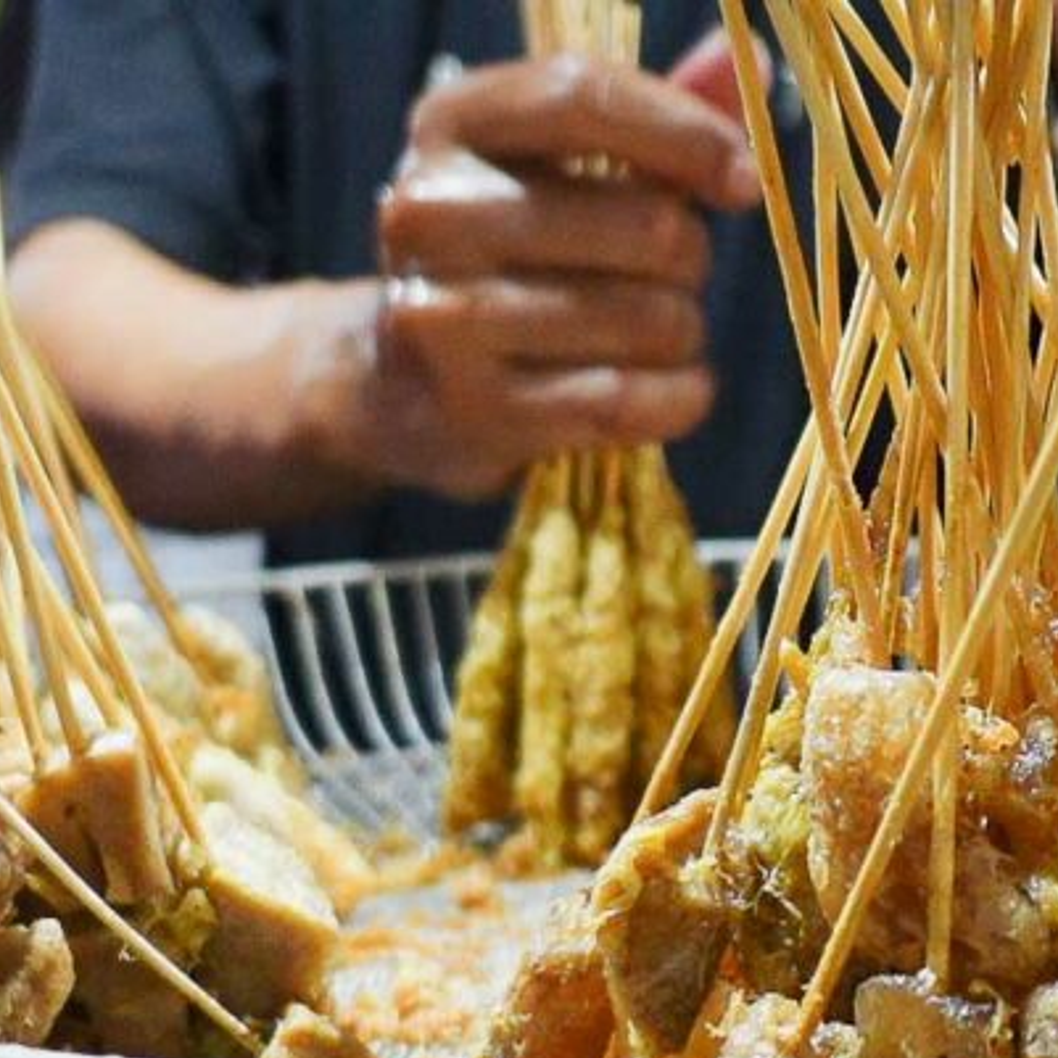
Estimate the distance between the camera and the golden fried food located at 544,663.
Options: 189.6 cm | 71.2 cm | 116.2 cm
71.2 cm
Depth of point 523,431 from the viewer?
Options: 289.8 cm | 117.0 cm | 74.3 cm | 184.1 cm
74.3 cm
Would point 69,848 be more than 140 cm from the camera in this shot?
Options: Yes | No
No
Seen from the camera, which is farther off, point 209,418 or point 637,594?
Options: point 209,418 | point 637,594
point 209,418
Calculate the distance from point 523,431 to the golden fried food located at 544,663.
Options: 14.5 cm | 6.8 cm | 3.2 cm
6.8 cm
